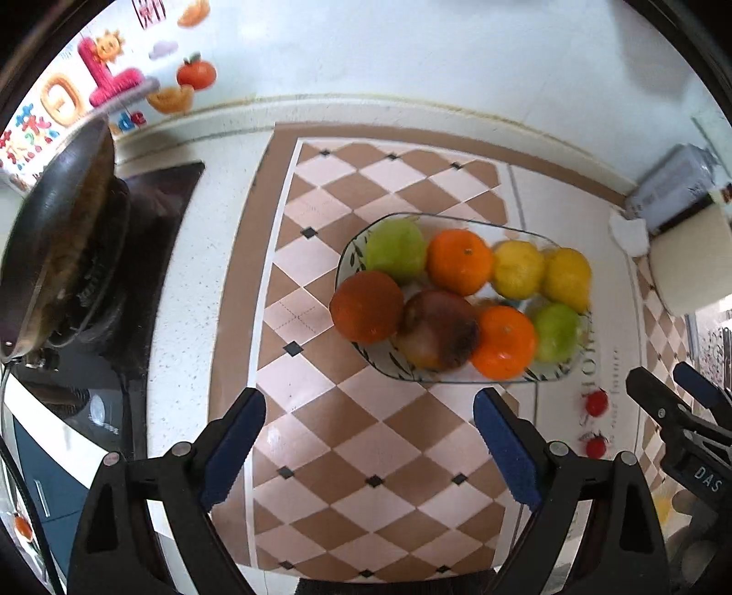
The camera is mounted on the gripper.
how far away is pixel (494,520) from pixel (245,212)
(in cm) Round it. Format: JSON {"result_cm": 44}
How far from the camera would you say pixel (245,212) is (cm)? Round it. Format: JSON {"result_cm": 28}
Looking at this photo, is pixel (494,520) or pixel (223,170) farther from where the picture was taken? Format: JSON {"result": "pixel (223,170)"}
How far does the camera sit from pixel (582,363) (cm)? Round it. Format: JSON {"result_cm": 26}
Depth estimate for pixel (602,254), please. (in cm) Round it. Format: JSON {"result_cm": 29}
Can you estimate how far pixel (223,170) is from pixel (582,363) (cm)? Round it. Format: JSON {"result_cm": 51}
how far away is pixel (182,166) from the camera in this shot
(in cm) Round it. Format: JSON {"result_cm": 30}
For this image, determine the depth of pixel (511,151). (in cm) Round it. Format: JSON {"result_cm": 32}
